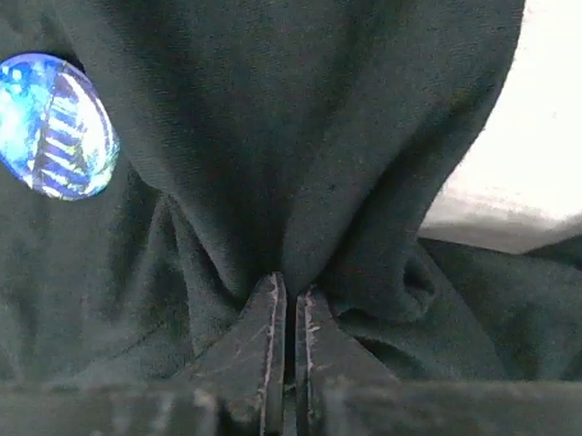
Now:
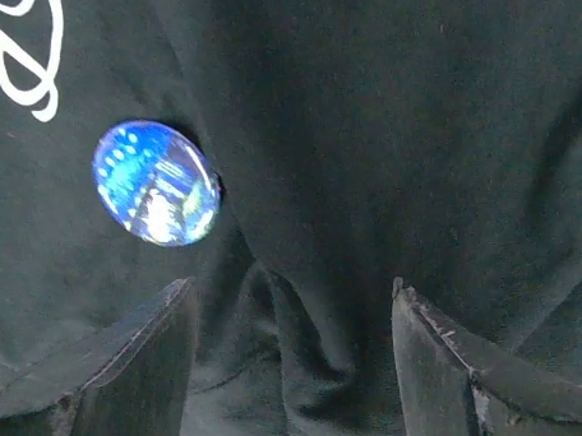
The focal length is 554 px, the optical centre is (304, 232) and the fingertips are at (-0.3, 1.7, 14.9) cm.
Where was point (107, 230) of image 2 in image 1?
[10, 192]
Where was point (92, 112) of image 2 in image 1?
out of view
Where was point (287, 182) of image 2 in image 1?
[161, 98]
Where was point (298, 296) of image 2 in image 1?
[191, 225]
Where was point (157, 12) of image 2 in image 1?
out of view
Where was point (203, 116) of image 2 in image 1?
[73, 34]
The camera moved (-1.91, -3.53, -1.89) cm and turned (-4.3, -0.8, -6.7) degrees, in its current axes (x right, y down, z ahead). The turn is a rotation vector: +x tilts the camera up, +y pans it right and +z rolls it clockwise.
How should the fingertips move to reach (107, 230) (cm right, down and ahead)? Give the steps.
Same point in image 1: (10, 192)
Lens distortion: small
With the camera's turn undone = (10, 192) rotated by (4.3, 0.8, 6.7) degrees = (26, 117)
Disparity in y = 117 - 230 = -113 px
Pixels from centre = 117 - 232 = -115 px
Depth = (focal length * move down - pixels from centre * move ahead) / disparity = (554 * (-3.53) - (-115) * (-1.89)) / (-113) = (-1955.62 - 217.35) / (-113) = -2172.97 / (-113) = 19.2 cm
Right of the camera = (x - centre x) * depth / focal length = (107 - 304) * 19.2 / 554 = -6.8 cm
Down from the camera = (y - centre y) * depth / focal length = (230 - 232) * 19.2 / 554 = -0.1 cm
Offset = (right, down, depth) - fingertips = (-6.8, -0.1, 19.2) - (-0.3, 1.7, 14.9) = (-6.5, -1.8, 4.3) cm
Between the fingers? no
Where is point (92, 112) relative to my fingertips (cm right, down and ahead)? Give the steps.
Same point in image 1: out of view, so can't triangulate
Estimated depth ≈ 17.0 cm
Right of the camera = (x - centre x) * depth / focal length = (92 - 304) * 17.0 / 554 = -6.5 cm
Down from the camera = (y - centre y) * depth / focal length = (112 - 232) * 17.0 / 554 = -3.7 cm
Offset = (right, down, depth) - fingertips = (-6.5, -3.7, 17.0) - (-0.3, 1.7, 14.9) = (-6.2, -5.4, 2.1) cm
Between the fingers? no
